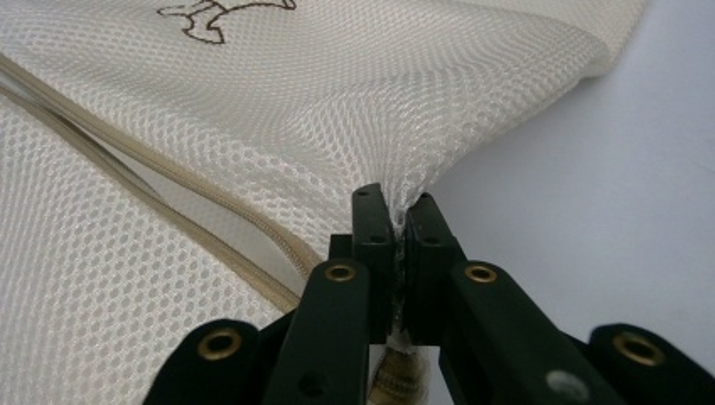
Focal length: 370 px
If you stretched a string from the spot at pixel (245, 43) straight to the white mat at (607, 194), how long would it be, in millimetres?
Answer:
212 mm
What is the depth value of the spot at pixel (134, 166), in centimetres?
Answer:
15.5 cm
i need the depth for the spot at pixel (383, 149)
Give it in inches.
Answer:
4.7 in
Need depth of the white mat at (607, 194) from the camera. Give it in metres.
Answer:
0.179 m
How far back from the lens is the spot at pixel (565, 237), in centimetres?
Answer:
17.1 cm
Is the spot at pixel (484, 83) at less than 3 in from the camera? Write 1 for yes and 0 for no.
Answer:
0
